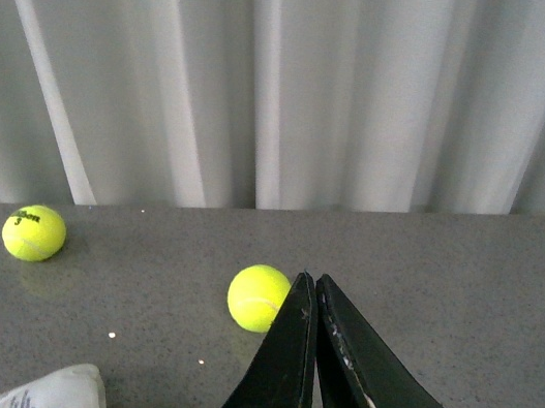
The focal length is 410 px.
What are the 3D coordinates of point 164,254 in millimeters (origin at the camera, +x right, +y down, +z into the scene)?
(-140, 66, 539)

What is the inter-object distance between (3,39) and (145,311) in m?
0.39

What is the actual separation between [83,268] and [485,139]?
563 millimetres

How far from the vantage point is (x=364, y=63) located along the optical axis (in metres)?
0.52

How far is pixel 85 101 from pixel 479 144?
1.772 feet

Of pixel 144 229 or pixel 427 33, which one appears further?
pixel 144 229

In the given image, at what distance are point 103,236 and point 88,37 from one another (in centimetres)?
25.9

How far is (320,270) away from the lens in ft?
1.70

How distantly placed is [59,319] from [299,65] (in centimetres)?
39.9

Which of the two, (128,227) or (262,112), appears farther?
(128,227)

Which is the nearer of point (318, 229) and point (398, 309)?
point (398, 309)

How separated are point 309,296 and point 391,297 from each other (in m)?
0.42

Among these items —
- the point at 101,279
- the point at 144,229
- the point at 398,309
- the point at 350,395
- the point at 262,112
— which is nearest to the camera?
the point at 350,395

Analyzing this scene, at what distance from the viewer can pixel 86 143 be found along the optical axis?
1.838ft

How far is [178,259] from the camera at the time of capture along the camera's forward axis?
1.735 feet

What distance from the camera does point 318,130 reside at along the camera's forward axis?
1.857 feet

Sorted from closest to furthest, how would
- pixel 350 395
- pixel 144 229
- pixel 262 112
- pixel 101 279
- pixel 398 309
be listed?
pixel 350 395
pixel 398 309
pixel 101 279
pixel 262 112
pixel 144 229

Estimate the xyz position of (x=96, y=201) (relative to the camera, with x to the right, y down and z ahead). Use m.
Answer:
(-0.267, -0.003, 0.624)

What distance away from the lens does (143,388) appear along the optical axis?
37.7 cm

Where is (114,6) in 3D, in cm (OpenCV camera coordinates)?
(-18.8, -23.5, 47.9)

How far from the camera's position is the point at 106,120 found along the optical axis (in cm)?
55.7

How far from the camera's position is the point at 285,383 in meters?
0.07

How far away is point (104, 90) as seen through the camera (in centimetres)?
53.4
